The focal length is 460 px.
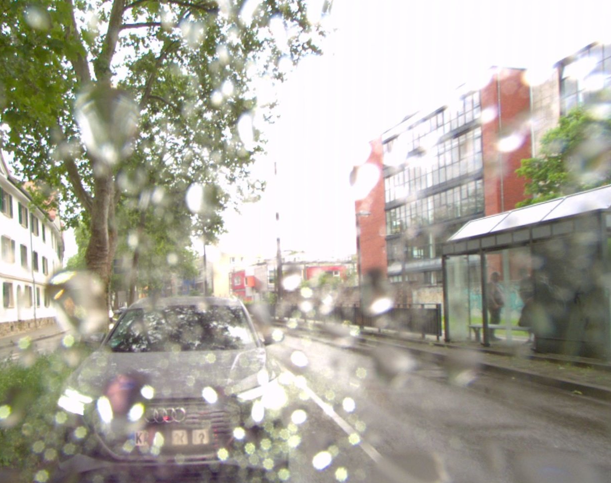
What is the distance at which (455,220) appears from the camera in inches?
1594

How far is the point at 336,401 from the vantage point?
7304 millimetres

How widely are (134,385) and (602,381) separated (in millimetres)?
7909

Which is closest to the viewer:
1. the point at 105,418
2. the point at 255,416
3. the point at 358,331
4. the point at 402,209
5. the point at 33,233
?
the point at 105,418

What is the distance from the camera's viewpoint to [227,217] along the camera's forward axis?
22.3m

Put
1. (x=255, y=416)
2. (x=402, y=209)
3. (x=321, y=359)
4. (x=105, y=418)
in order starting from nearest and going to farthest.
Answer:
(x=105, y=418), (x=255, y=416), (x=321, y=359), (x=402, y=209)

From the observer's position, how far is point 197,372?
11.9ft

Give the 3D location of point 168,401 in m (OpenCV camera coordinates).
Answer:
(-1.00, 1.14, 3.02)

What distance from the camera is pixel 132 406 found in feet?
9.67

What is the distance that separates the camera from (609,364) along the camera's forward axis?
8.53m

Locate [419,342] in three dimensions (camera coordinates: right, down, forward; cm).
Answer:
(307, 293, 1355)

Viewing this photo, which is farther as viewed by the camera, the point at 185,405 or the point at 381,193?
the point at 381,193

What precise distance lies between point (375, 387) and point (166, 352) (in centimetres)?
461

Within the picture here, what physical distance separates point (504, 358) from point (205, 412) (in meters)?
8.97

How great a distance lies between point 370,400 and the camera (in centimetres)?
739

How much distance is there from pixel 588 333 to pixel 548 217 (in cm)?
256

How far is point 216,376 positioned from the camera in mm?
3590

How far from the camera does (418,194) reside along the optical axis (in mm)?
44784

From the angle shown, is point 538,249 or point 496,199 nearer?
point 538,249

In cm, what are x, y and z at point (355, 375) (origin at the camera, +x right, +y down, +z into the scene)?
(96, 283, 965)

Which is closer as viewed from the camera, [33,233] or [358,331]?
[358,331]

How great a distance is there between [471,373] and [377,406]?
3.74 m

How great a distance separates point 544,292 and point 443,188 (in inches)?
1303
